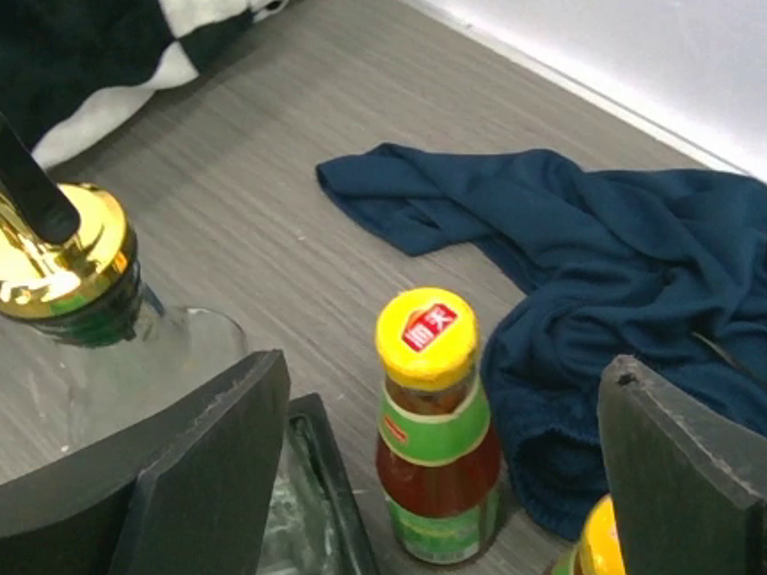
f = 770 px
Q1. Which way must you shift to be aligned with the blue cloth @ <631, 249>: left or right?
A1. right

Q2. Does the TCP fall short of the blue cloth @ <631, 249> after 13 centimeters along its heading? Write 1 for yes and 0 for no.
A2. 1

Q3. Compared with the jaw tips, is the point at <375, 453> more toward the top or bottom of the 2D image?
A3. bottom

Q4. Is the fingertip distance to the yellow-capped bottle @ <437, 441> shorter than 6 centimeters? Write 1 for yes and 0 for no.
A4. 0

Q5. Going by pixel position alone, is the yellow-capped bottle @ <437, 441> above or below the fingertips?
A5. below

